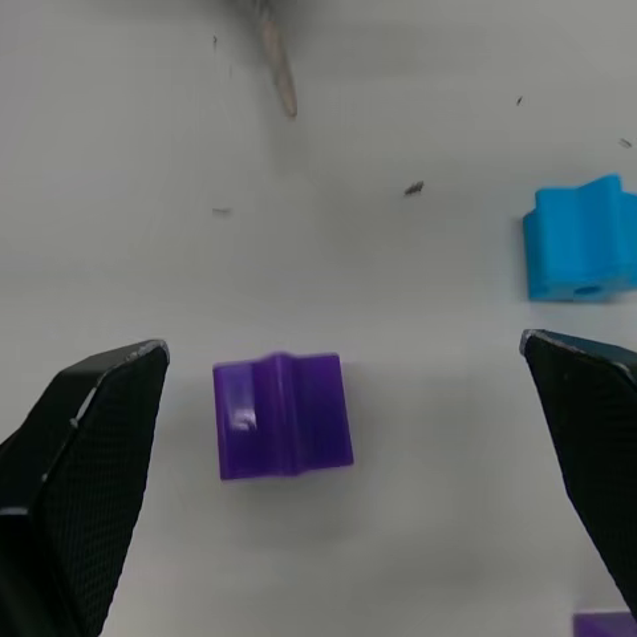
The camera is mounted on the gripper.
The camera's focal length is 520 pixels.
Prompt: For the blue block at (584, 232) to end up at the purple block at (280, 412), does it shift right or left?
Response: Left

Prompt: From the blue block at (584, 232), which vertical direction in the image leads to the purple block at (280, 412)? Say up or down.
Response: Down

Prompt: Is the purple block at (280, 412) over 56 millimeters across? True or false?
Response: False

